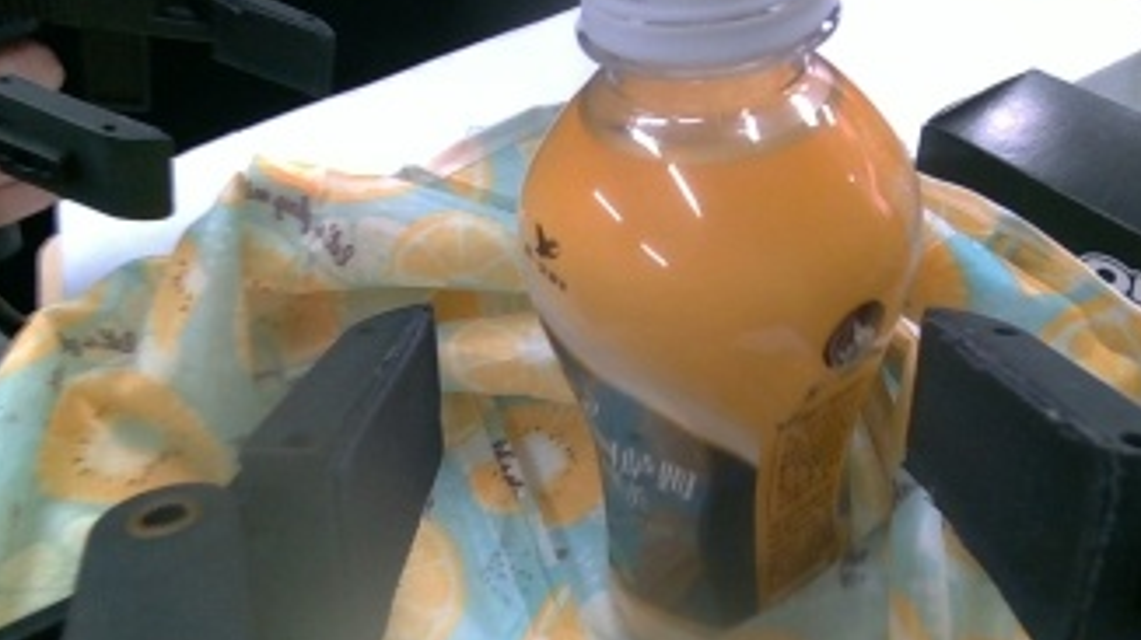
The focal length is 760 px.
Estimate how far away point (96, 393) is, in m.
0.186
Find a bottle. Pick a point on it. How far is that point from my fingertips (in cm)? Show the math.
Where the fingertips would meet: pixel (667, 350), depth ≈ 11.2 cm
Bottle: pixel (708, 239), depth ≈ 9.3 cm
Ahead = object depth - fingertip depth = 9.3 - 11.2 = -1.9 cm
Right of the fingertips ≈ 0.3 cm
Down from the fingertips ≈ -1.5 cm
Total distance = √(ahead² + right² + down²) = √((-1.9)² + 0.3² + (-1.5)²) = 2.4 cm
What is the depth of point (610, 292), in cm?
9.7
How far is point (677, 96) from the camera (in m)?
0.090
